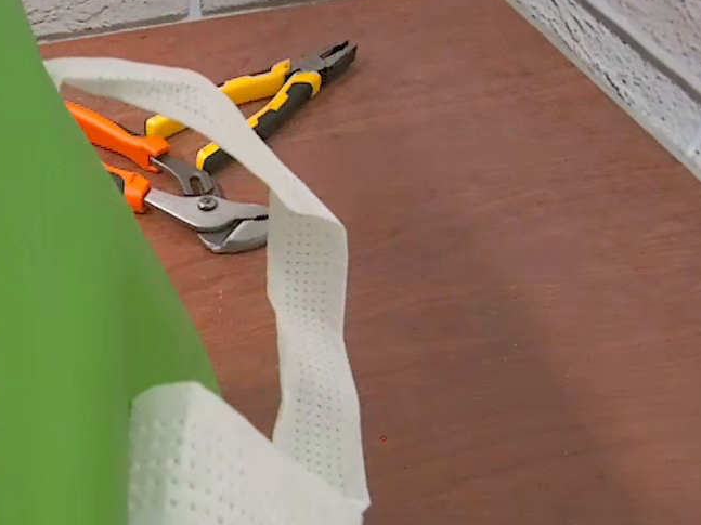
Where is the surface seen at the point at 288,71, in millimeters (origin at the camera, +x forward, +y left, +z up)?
(544, 48, 126)

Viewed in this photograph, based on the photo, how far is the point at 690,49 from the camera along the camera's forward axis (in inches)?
22.12

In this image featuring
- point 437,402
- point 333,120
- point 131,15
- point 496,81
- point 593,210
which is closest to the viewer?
point 437,402

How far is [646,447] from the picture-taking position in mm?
370

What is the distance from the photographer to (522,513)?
334mm

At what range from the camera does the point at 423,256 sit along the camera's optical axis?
1.450 feet

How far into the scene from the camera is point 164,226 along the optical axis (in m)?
0.43

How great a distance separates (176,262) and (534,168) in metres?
0.23

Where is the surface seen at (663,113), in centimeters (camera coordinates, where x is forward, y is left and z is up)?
(58.2, -19.0, 8.8)

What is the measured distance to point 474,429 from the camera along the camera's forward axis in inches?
14.22

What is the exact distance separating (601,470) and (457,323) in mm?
91

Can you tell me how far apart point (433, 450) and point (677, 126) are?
31.6 cm

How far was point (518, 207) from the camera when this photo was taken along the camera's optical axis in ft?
1.58

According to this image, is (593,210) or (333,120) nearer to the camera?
(593,210)

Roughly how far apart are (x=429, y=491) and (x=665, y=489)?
0.10m

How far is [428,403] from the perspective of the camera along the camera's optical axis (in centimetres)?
36.7

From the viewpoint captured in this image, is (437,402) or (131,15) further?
(131,15)
